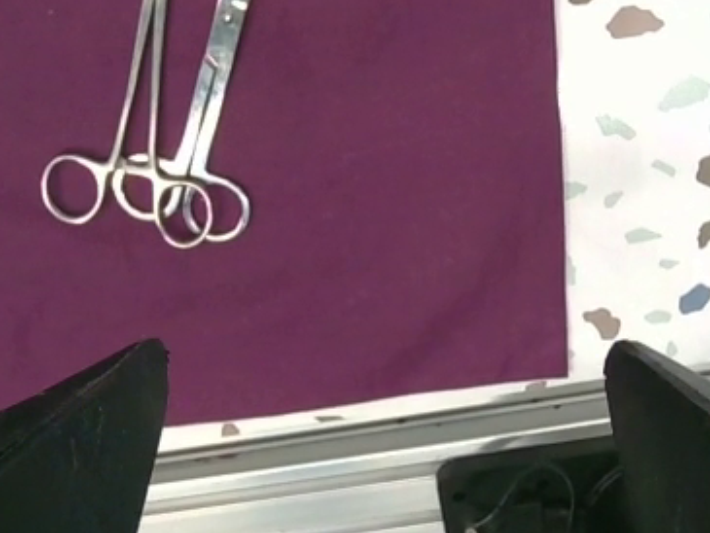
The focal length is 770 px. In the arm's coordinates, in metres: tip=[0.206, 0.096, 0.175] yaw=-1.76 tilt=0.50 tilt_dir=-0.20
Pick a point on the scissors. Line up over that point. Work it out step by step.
Scissors: at (189, 168)
Where the gripper would land: (388, 159)
Error right in the picture ≈ -0.079 m
Error up in the picture ≈ -0.003 m
Picture right, in the arm's axes = (cos(yaw), sin(yaw)) = (cos(-1.76), sin(-1.76)) = (-0.188, -0.982)
Picture up, in the arm's axes = (-sin(yaw), cos(yaw)) = (0.982, -0.188)
Move = error right · picture right + error up · picture up = -0.079 · (-0.188, -0.982) + (-0.003) · (0.982, -0.188) = (0.012, 0.078) m
Target = tip + move = (0.206, 0.096) + (0.012, 0.078) = (0.218, 0.174) m
Distance to move = √(0.012² + 0.078²) = 0.079 m
Lined up before moving (within 0.02 m)? 0.079 ≥ 0.02, so no
